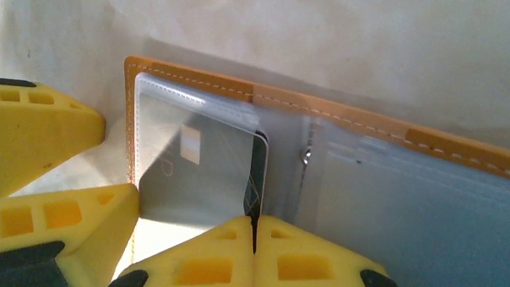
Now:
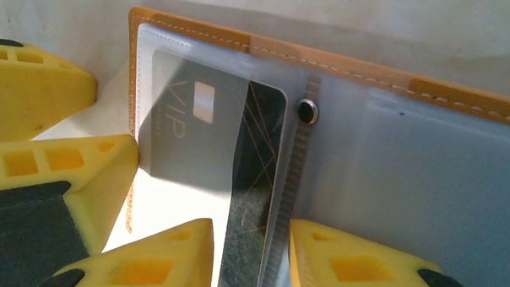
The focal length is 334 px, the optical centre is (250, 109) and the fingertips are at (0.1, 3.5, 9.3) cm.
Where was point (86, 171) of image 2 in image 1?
[82, 228]
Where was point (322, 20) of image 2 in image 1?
[319, 77]
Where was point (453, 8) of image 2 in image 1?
[453, 74]
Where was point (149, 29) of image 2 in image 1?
[145, 79]
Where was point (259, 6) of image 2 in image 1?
[257, 58]
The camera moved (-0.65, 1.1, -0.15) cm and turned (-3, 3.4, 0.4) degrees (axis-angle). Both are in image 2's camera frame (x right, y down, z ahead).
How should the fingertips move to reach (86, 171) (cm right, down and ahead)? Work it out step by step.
In image 1: (82, 228)
Lens distortion: small
Corrected for the turn = (82, 228) rotated by (3, -3.4, -0.4) degrees = (60, 213)
Disparity in y = 213 − 171 = 42 px
Pixels from centre = 213 − 109 = 104 px
Depth = (focal length × move down − pixels from centre × move ahead) ÷ disparity = (334 × 1.1 − 104 × (-0.15)) ÷ 42 = (367.4 − (-15.6)) ÷ 42 = 383 ÷ 42 = 9.1 cm
Right of the camera = (x − centre x) × depth ÷ focal length = (86 − 250) × 9.1 ÷ 334 = -4.5 cm
Down from the camera = (y − centre y) × depth ÷ focal length = (171 − 109) × 9.1 ÷ 334 = 1.7 cm
Offset = (right, down, depth) − fingertips = (-4.5, 1.7, 9.1) − (0.1, 3.5, 9.3) = (-4.6, -1.8, -0.2) cm
Between the fingers? maybe
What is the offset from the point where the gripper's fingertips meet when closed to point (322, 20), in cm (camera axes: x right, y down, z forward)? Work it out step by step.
In image 1: (319, 77)
Lens distortion: small
Corrected for the turn = (319, 77) rotated by (3, -3.4, -0.4) degrees = (299, 59)
Disparity in y = 59 − 20 = 39 px
Pixels from centre = 59 − 109 = -50 px
Depth = (focal length × move down − pixels from centre × move ahead) ÷ disparity = (334 × 1.1 − (-50) × (-0.15)) ÷ 39 = (367.4 − 7.5) ÷ 39 = 359.9 ÷ 39 = 9.2 cm
Right of the camera = (x − centre x) × depth ÷ focal length = (322 − 250) × 9.2 ÷ 334 = 2.0 cm
Down from the camera = (y − centre y) × depth ÷ focal length = (20 − 109) × 9.2 ÷ 334 = -2.5 cm
Offset = (right, down, depth) − fingertips = (2.0, -2.5, 9.2) − (0.1, 3.5, 9.3) = (1.9, -6.0, -0.1) cm
Between the fingers? no
